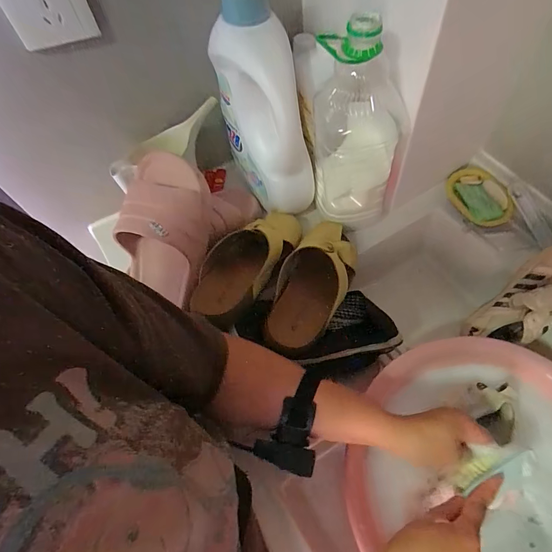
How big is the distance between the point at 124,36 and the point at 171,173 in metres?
0.221

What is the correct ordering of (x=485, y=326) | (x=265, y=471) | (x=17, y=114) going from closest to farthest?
1. (x=265, y=471)
2. (x=485, y=326)
3. (x=17, y=114)

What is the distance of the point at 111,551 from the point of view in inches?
6.86

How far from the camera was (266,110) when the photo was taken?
51.4cm

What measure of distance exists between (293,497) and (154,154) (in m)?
0.525

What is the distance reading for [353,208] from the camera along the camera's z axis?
56.0 cm

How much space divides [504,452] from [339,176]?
43.0cm

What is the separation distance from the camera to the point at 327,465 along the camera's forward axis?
0.509 m

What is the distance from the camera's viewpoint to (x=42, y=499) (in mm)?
165

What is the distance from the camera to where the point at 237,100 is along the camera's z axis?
539mm

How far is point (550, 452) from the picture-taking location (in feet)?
1.304

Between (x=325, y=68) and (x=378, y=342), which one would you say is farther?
(x=325, y=68)

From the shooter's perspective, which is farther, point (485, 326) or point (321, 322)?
point (485, 326)

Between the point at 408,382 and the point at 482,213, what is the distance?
0.347 m

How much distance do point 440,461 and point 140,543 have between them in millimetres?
293

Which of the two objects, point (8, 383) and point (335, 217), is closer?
point (8, 383)

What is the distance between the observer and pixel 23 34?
18.90 inches

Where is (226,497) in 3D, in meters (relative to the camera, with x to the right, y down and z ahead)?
(-0.035, 0.166, 0.244)

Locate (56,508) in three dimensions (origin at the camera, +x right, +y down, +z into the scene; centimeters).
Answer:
(-10.3, 11.2, 16.7)

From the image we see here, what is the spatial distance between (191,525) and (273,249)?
0.376m

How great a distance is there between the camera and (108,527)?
17.8 centimetres

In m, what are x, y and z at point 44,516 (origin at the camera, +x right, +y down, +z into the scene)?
(-0.106, 0.113, 0.162)

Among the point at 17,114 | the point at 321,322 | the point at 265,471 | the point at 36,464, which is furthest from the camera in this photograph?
the point at 17,114
